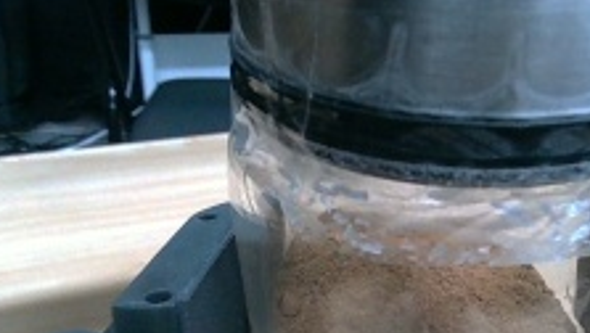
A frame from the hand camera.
What's the camera's distance to the point at <535, 157>?
Answer:
6.0cm
Would you say the point at <292, 241> or the point at <96, 255> is farther from the camera?
Answer:
the point at <96, 255>
the depth at the point at <46, 62>?
Answer:
190.6cm
How far into the scene is the point at <191, 249>, counting from the camera?
Answer:
9.0cm
